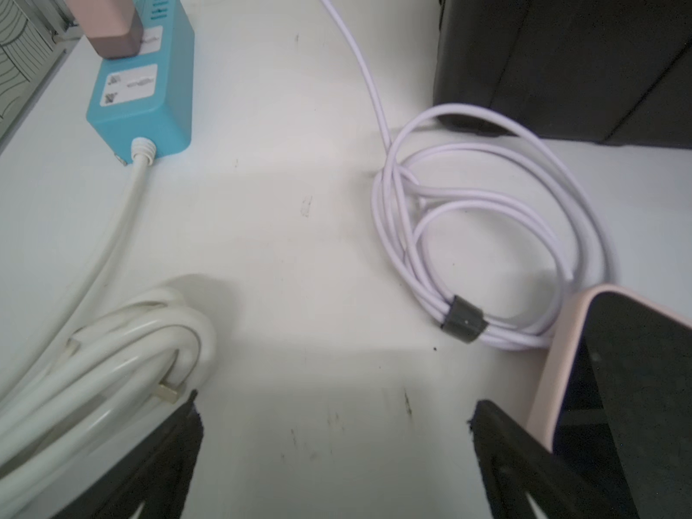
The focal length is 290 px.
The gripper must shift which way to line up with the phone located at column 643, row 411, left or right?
Right.
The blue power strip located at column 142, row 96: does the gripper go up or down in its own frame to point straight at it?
Up.
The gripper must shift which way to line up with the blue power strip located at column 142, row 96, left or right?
Left.
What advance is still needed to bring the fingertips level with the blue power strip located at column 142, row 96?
13.7 centimeters.
